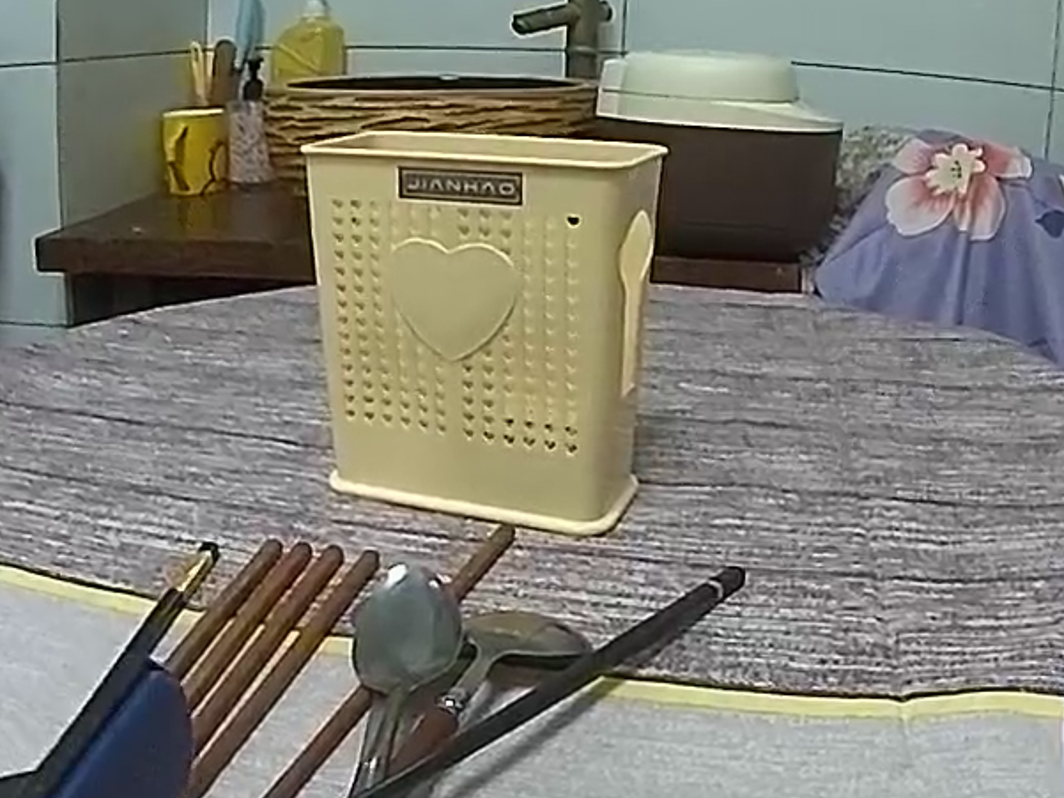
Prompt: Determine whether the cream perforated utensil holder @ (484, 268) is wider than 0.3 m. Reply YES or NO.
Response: NO

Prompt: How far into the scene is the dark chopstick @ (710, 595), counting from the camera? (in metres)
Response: 0.395 m

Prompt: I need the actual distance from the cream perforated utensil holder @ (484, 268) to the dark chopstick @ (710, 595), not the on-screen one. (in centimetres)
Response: 15.4 cm

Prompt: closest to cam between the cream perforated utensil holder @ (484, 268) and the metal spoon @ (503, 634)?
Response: The metal spoon

